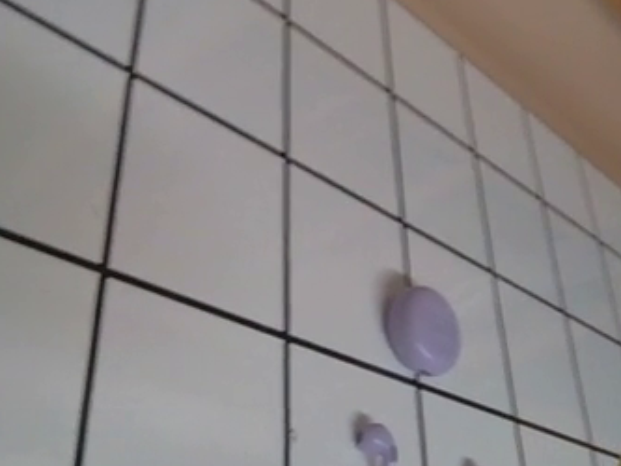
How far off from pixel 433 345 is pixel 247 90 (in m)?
0.17

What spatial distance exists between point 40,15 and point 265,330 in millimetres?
171

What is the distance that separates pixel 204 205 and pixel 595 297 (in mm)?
429

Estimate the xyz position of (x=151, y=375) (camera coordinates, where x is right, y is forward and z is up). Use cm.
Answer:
(-6.1, 28.2, -5.5)

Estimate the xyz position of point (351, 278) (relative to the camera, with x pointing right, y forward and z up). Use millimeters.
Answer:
(21, 400, -24)

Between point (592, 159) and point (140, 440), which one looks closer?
point (140, 440)

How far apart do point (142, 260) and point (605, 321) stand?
0.47 metres

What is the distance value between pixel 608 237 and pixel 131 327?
1.855 feet

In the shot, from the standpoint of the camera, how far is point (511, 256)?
55.3cm

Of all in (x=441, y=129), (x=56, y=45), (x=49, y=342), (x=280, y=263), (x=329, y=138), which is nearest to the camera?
(x=49, y=342)

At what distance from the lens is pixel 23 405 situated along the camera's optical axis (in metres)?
0.24

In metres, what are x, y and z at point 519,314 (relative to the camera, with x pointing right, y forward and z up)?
(0.144, 0.530, -0.056)

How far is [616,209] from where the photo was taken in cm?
77.0

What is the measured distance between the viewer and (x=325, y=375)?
35.7 centimetres

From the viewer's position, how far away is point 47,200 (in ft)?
0.89

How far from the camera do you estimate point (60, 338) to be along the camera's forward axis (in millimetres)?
258

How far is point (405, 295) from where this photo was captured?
0.41m

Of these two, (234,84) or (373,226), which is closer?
(234,84)

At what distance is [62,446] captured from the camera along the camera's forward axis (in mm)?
245

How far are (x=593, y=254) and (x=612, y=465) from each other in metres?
0.20

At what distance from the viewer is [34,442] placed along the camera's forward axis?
0.24m

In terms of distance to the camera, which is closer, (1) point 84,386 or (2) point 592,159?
(1) point 84,386

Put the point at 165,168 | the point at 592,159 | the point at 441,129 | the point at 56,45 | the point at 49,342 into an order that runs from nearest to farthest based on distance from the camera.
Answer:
the point at 49,342, the point at 56,45, the point at 165,168, the point at 441,129, the point at 592,159
